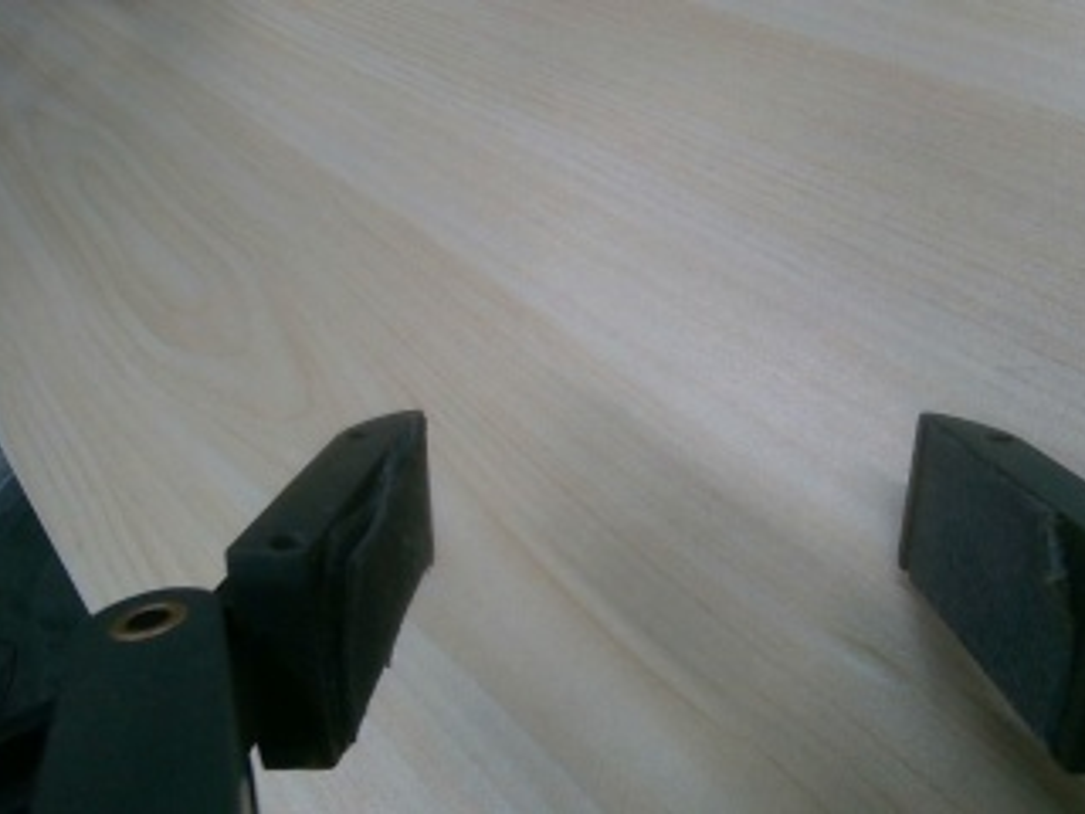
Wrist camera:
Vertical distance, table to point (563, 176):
0.0 inches
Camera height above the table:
4.8 inches
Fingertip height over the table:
0.7 inches
